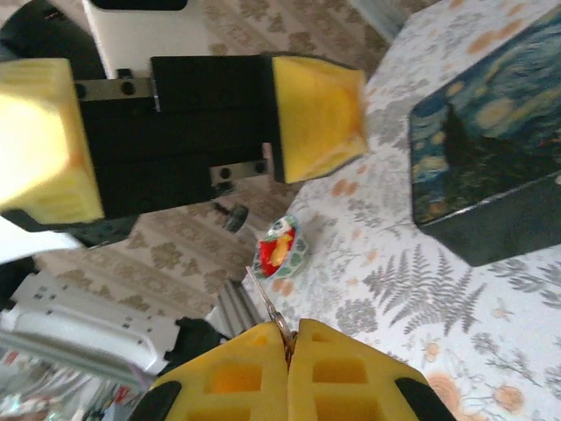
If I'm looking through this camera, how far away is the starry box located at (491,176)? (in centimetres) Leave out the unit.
26.3
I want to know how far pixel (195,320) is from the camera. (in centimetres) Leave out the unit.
50.2
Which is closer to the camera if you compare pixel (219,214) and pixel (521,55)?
pixel (521,55)
